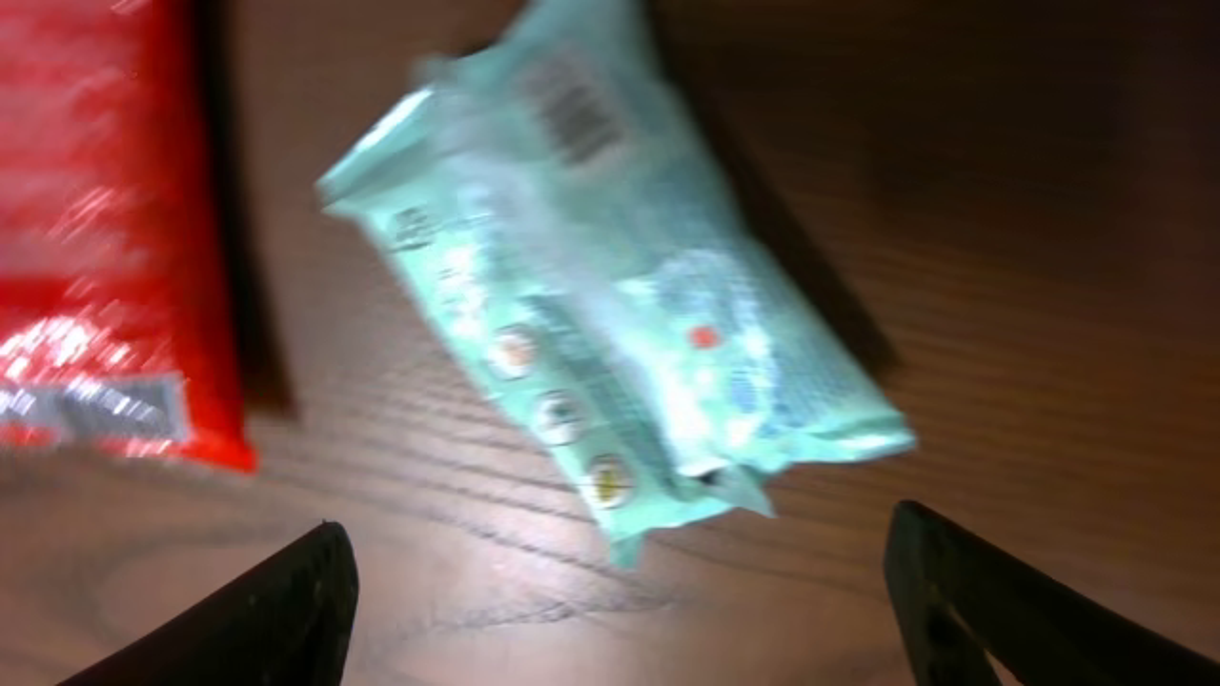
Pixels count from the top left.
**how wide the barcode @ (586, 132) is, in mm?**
13 millimeters

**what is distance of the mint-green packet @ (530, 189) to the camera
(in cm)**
13.2 centimeters

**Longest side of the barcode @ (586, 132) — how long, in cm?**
2.4 centimeters

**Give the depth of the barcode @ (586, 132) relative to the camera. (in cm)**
12.7 centimeters

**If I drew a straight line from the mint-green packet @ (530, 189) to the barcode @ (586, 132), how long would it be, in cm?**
1.7 centimeters

